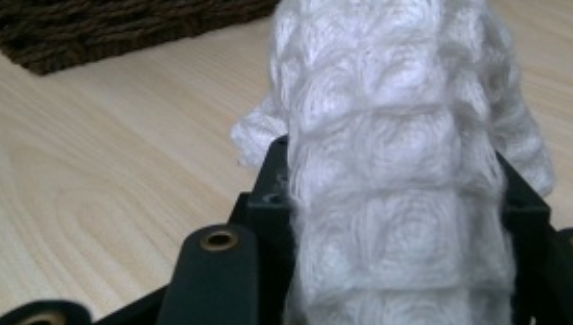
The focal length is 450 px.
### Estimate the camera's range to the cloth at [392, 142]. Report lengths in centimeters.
It's roughly 6.4 cm from the lens.

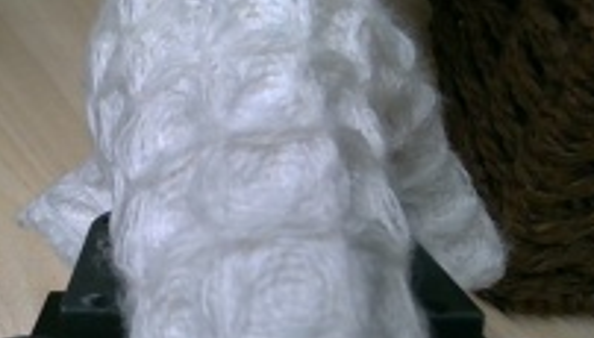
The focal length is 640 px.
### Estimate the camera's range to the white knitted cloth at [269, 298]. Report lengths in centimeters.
It's roughly 6.7 cm from the lens.

